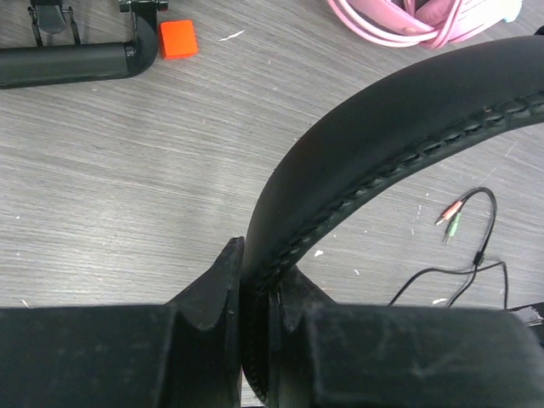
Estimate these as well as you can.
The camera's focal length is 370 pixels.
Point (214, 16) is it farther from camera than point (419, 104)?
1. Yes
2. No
1. Yes
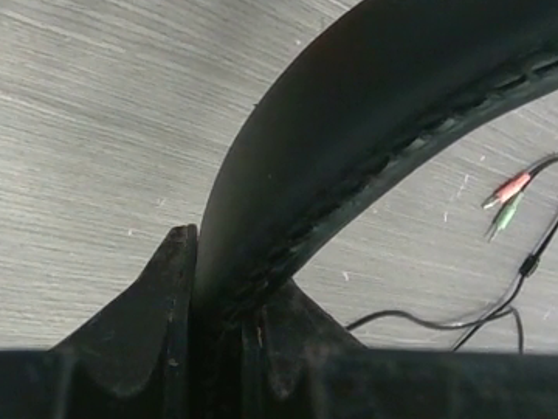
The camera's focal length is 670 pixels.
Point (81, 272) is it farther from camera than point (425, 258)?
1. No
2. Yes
1. No
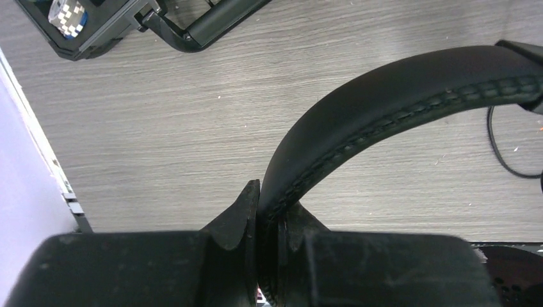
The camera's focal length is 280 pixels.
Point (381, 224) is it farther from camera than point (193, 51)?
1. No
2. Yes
2. Yes
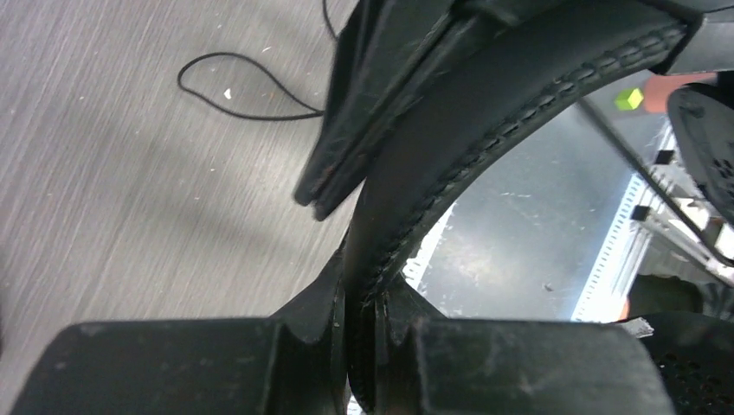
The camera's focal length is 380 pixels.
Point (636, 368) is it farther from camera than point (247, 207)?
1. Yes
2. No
2. No
